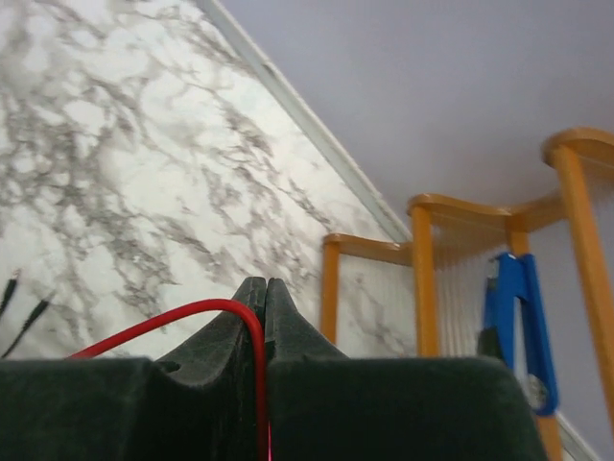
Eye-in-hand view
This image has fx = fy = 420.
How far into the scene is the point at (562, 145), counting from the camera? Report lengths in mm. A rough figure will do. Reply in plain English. The camera is separated from the point at (562, 145) by 335 mm.
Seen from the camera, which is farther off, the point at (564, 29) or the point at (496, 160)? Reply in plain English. Comparing how far the point at (564, 29) and the point at (496, 160) are from the camera, the farther is the point at (496, 160).
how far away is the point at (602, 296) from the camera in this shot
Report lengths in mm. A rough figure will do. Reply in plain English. By my estimate, the point at (602, 296) is 292 mm from the camera.
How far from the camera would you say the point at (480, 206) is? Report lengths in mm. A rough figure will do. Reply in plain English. From the lens, the point at (480, 206) is about 447 mm away.
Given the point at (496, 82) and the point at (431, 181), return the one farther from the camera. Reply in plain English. Ranking the point at (496, 82) and the point at (431, 181) by depth, the farther comes out as the point at (431, 181).
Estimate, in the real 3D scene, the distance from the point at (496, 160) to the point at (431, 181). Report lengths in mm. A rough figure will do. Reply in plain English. As the crow flies, the point at (496, 160) to the point at (431, 181) is 99 mm.
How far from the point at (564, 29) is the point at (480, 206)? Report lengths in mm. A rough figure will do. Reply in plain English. The point at (480, 206) and the point at (564, 29) are 172 mm apart.
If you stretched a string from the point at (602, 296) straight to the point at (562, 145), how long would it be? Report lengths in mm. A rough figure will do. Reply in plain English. The segment joining the point at (602, 296) and the point at (562, 145) has a length of 119 mm.
